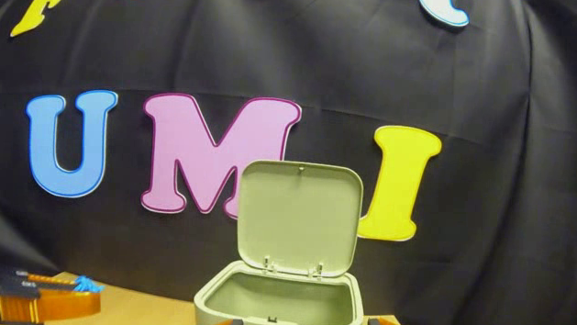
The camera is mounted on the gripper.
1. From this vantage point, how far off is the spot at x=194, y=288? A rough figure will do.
The spot at x=194, y=288 sits about 0.67 m away.
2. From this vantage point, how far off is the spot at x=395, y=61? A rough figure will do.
The spot at x=395, y=61 sits about 0.59 m away.
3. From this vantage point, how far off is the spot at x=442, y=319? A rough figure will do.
The spot at x=442, y=319 sits about 0.64 m away.
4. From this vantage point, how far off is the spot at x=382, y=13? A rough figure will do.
The spot at x=382, y=13 sits about 0.59 m away.
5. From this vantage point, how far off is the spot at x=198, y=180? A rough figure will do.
The spot at x=198, y=180 sits about 0.61 m away.
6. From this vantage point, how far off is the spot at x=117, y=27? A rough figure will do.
The spot at x=117, y=27 sits about 0.58 m away.
